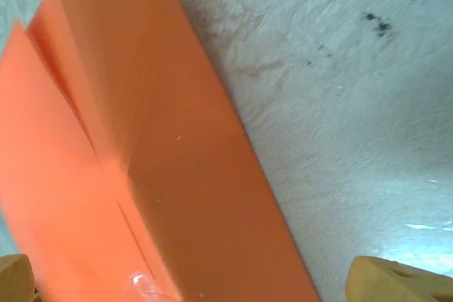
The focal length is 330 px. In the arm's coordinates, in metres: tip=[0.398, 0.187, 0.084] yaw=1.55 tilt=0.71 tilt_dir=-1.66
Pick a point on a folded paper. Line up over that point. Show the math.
Folded paper: pixel (172, 196)
Spot straight below the gripper: (297, 178)
Gap right in the picture: about -0.024 m
Gap up in the picture: about 0.006 m, ignoring height (the point only appears below the landing spot because of the viewpoint)
Picture right, in the arm's axes = (cos(yaw), sin(yaw)) = (cos(1.55), sin(1.55)) = (0.021, 1.000)
Picture up, in the arm's axes = (-sin(yaw), cos(yaw)) = (-1.000, 0.021)
Move = gap right * picture right + gap up * picture up = -0.024 * (0.021, 1.000) + 0.006 * (-1.000, 0.021) = (-0.007, -0.024) m
New position = tip + move = (0.398, 0.187) + (-0.007, -0.024) = (0.391, 0.163) m
Distance to move = sqrt((-0.007)^2 + (-0.024)^2) = 0.025 m
Lined up before moving (within 0.02 m)? 0.025 >= 0.02, so no
